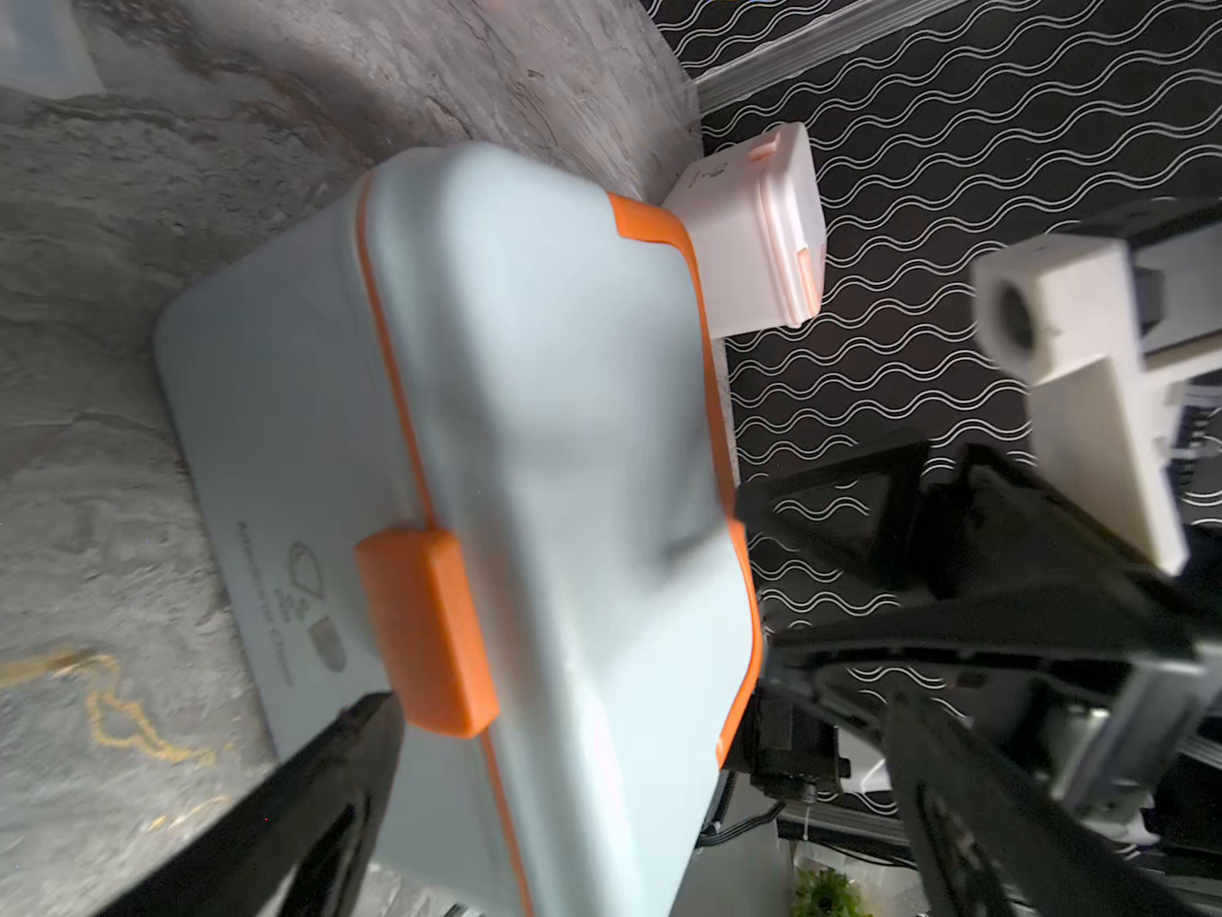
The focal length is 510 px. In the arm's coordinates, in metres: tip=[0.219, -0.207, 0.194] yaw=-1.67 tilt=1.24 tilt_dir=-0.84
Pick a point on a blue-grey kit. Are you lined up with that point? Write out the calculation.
Blue-grey kit: pixel (560, 398)
Spot straight below the gripper: (171, 670)
Error right in the image: about 0.011 m
Error up in the image: about 0.070 m
Image right, in the arm's axes = (cos(yaw), sin(yaw)) = (cos(-1.67), sin(-1.67)) = (-0.099, -0.995)
Image up, in the arm's axes = (-sin(yaw), cos(yaw)) = (0.995, -0.099)
Move = error right * image right + error up * image up = 0.011 * (-0.099, -0.995) + 0.070 * (0.995, -0.099) = (0.069, -0.018) m
Target = tip + move = (0.219, -0.207) + (0.069, -0.018) = (0.288, -0.225) m
Length of the move = sqrt(0.069^2 + (-0.018)^2) = 0.071 m
Lined up (within 0.02 m)? 0.071 >= 0.02, so no
